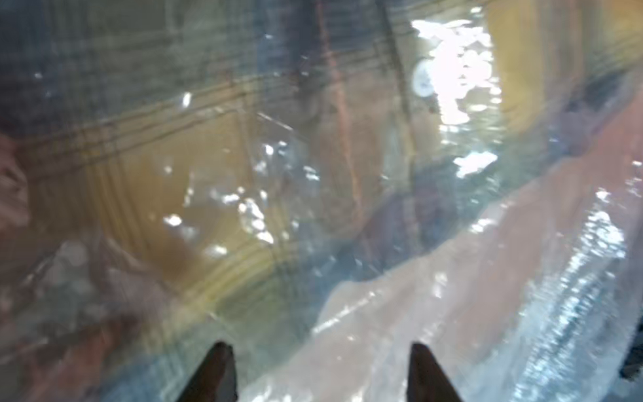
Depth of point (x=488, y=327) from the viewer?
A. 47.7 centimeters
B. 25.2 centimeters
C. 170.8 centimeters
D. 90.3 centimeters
B.
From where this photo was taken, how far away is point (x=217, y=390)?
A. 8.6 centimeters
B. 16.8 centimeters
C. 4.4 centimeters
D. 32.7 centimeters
A.
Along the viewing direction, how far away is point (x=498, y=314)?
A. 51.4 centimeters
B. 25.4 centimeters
B.
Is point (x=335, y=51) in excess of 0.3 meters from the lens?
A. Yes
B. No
B.
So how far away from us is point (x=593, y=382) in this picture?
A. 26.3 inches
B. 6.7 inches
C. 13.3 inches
C.
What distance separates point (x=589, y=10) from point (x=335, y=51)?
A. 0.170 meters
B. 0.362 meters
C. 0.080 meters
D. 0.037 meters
A.
